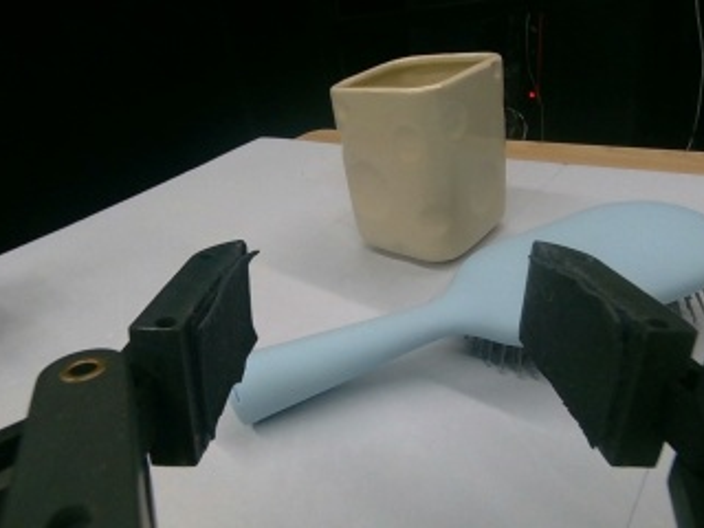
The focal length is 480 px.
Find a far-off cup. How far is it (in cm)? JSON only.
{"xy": [419, 115], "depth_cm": 23.9}
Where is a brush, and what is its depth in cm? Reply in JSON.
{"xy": [663, 245], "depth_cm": 19.5}
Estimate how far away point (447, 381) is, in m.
0.21
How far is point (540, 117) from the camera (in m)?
1.79
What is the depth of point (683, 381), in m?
0.07
